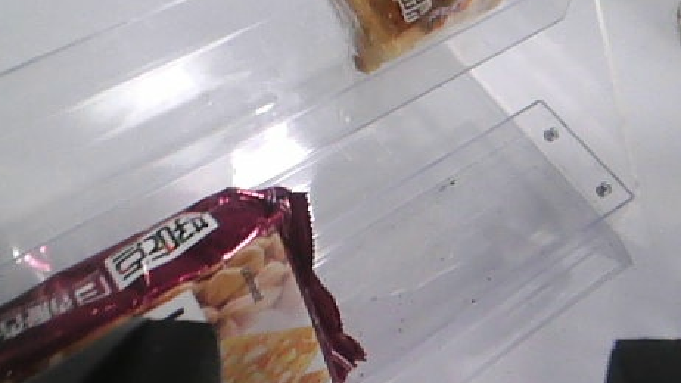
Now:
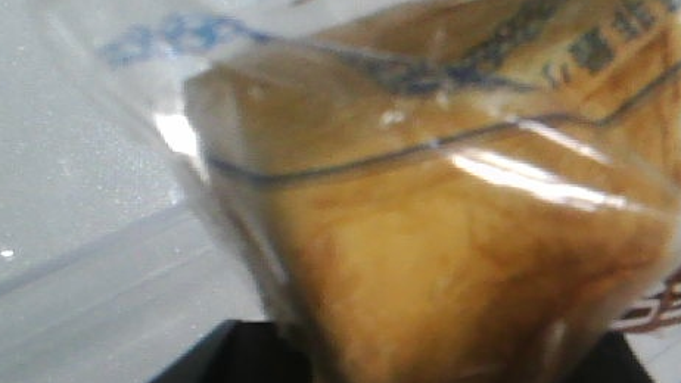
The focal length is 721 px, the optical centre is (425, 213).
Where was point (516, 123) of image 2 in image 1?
out of view
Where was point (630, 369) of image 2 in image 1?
on the gripper
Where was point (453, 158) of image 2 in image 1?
out of view
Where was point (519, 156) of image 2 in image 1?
out of view
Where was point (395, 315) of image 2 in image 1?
out of view
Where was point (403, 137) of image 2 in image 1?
out of view
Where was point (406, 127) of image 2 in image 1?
out of view
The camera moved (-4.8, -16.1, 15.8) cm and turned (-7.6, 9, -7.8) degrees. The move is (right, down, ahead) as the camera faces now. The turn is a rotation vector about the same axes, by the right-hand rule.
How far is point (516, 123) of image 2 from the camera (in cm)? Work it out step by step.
In image 1: out of view, so can't triangulate
Estimated depth ≈ 11.7 cm
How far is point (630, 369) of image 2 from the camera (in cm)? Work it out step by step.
In image 1: it moves with the camera, so can't triangulate
Estimated depth ≈ 10.1 cm
